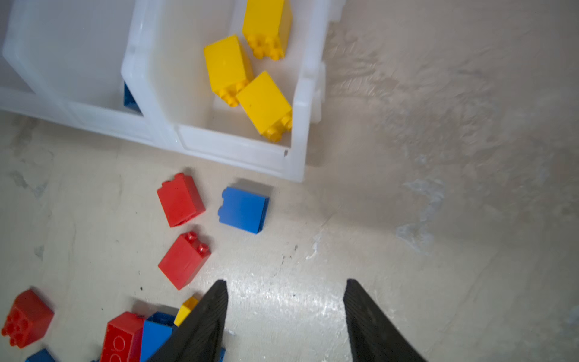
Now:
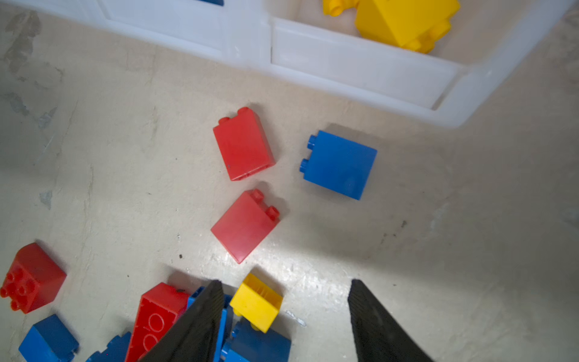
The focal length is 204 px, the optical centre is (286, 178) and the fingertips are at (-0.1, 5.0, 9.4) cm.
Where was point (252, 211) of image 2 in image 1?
[186, 249]
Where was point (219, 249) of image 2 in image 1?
[167, 280]
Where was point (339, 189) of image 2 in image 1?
[244, 227]
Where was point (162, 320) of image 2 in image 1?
[123, 341]
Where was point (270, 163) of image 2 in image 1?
[200, 211]
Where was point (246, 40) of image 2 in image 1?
[165, 137]
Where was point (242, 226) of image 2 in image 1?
[180, 261]
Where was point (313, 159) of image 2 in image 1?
[224, 207]
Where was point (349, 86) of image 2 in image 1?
[232, 161]
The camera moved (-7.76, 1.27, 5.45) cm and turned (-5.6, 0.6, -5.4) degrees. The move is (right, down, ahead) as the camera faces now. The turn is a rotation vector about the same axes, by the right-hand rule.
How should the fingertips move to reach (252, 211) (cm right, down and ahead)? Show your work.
Same point in image 1: (186, 249)
Lens distortion: small
Without the rotation = (186, 249) rotated by (5.6, -0.6, 5.4) degrees = (181, 218)
Disparity in x = 181 - 252 = -71 px
Pixels from centre = 181 - 286 = -105 px
Depth = (focal length · move right - pixels from centre · move ahead) / disparity = (204 · (-7.76) - (-105) · 5.45) / (-71) = (-1583.04 - (-572.25)) / (-71) = -1010.79 / (-71) = 14.2 cm
Right of the camera ≈ -2.4 cm
Down from the camera ≈ 2.1 cm
From the fingertips = (right, down, depth) - fingertips = (-2.4, 2.1, 14.2) - (-0.1, 5.0, 9.4) = (-2.3, -2.9, 4.8) cm
Would the fingertips close on that exact spot? no
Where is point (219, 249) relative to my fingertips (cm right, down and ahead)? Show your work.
Same point in image 1: (167, 280)
Lens distortion: small
Without the rotation = (167, 280) rotated by (5.6, -0.6, 5.4) degrees = (161, 246)
Disparity in x = 161 - 219 = -58 px
Pixels from centre = 161 - 286 = -125 px
Depth = (focal length · move right - pixels from centre · move ahead) / disparity = (204 · (-7.76) - (-125) · 5.45) / (-58) = (-1583.04 - (-681.25)) / (-58) = -901.79 / (-58) = 15.5 cm
Right of the camera ≈ -5.1 cm
Down from the camera ≈ 5.1 cm
From the fingertips = (right, down, depth) - fingertips = (-5.1, 5.1, 15.5) - (-0.1, 5.0, 9.4) = (-5.0, 0.1, 6.1) cm
Would the fingertips close on that exact spot? no
